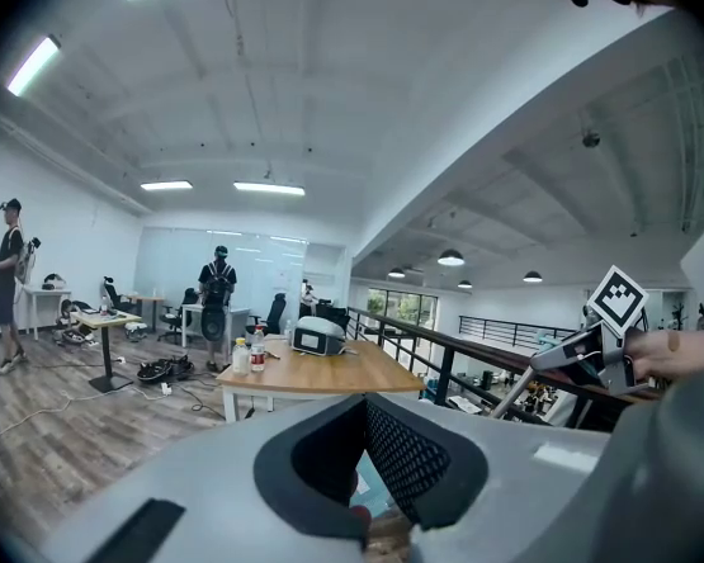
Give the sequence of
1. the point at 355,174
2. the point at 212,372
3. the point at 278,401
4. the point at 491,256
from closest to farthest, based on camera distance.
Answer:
the point at 278,401 < the point at 212,372 < the point at 355,174 < the point at 491,256

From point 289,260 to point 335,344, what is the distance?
3271mm

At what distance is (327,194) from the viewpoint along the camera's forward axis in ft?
14.177

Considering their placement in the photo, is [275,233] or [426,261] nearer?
[275,233]

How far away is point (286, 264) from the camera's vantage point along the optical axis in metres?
4.130

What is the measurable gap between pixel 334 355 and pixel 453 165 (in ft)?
5.149

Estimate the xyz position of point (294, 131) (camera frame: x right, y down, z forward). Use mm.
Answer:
(-963, -2486, 2733)

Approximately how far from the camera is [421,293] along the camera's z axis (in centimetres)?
732.8

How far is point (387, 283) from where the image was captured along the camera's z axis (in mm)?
7199

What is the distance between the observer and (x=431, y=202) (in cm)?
168.7

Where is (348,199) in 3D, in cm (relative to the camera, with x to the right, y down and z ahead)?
(-10.4, -193.1, 439.2)

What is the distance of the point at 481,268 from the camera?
21.465 feet

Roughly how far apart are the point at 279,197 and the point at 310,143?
1544 millimetres

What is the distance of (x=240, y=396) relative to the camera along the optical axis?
1.722 m

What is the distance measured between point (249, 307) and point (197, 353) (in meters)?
1.412

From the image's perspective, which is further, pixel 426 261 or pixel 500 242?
pixel 426 261

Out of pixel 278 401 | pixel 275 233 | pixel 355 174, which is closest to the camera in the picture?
pixel 278 401

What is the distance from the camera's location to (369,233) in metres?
3.297

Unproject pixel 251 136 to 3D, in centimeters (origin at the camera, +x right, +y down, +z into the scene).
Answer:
(-176.5, -255.1, 278.8)

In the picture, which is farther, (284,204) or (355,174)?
(284,204)

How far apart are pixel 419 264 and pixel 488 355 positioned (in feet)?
21.616

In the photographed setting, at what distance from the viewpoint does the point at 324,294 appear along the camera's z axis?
5.674m

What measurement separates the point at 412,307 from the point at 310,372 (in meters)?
6.872
